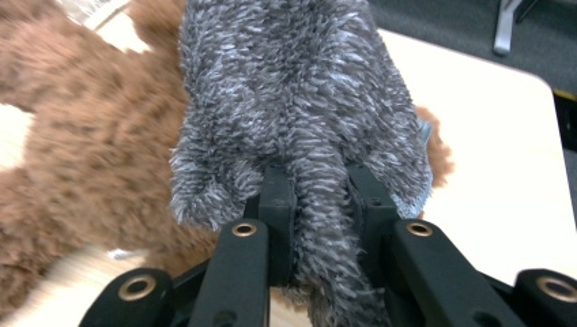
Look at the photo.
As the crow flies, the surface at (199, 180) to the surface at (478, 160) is 30 centimetres.
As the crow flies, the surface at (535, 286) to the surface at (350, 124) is 6 centimetres.
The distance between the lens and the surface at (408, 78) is 35 centimetres.
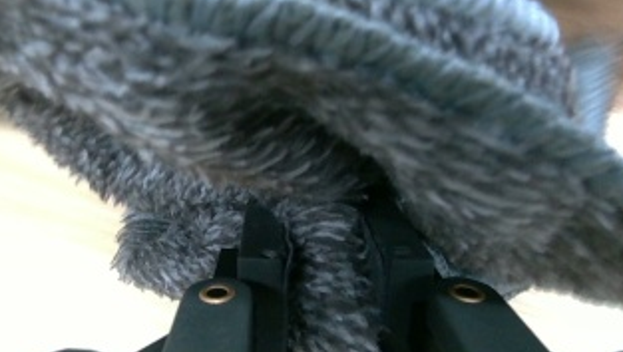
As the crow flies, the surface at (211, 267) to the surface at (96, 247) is 6 centimetres.
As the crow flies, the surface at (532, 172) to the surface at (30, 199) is 15 centimetres.
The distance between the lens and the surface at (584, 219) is 8 centimetres.
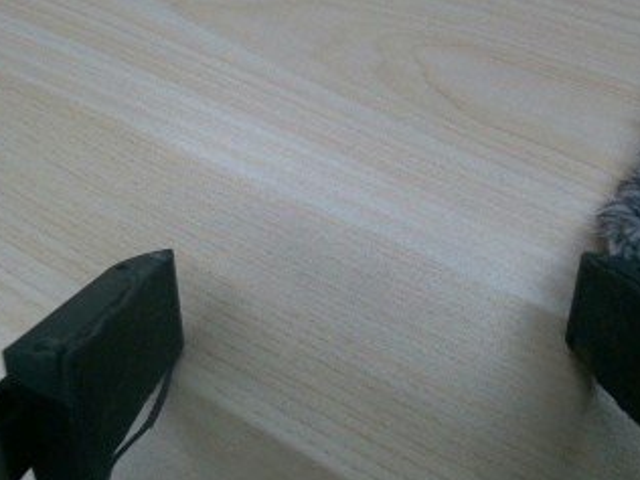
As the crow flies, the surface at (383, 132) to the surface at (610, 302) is 7 centimetres.
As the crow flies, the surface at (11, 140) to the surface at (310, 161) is 9 centimetres.
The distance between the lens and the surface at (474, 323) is 10 centimetres.
